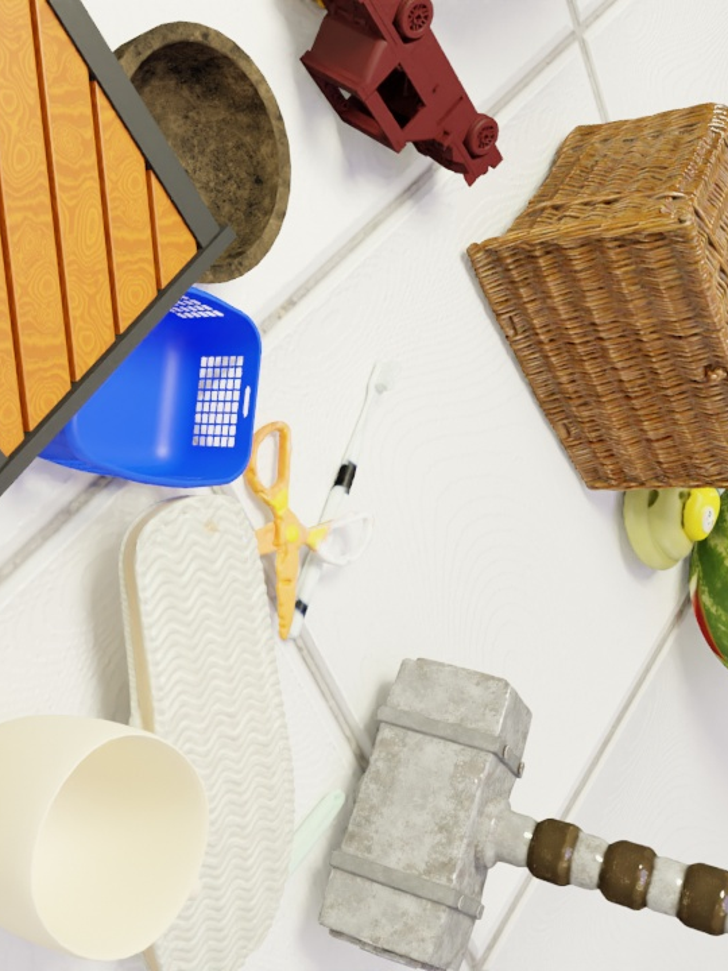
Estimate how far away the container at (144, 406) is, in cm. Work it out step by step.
Edges: (40, 454), (250, 454)
Physical size parallel to the image plane ≈ 10.1 cm
Size in pixels = 250 − 40 = 210 px
Focal length ≈ 1240 px
Distance from the camera = focal length × physical size ÷ size in pixels = 1240 × 10.1 ÷ 210 = 59.6 cm
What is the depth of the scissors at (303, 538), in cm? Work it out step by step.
Edges: (277, 421), (285, 639)
Physical size parallel to the image plane ≈ 12.6 cm
Size in pixels = √((285 − 277)² + (639 − 421)²) = 218 px
Distance from the camera = focal length × physical size ÷ size in pixels = 1240 × 12.6 ÷ 218 = 71.7 cm
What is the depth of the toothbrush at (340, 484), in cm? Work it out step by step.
Edges: (390, 361), (289, 635)
Physical size parallel to the image plane ≈ 17.7 cm
Size in pixels = √((390 − 289)² + (635 − 361)²) = 292 px
Distance from the camera = focal length × physical size ÷ size in pixels = 1240 × 17.7 ÷ 292 = 75.2 cm
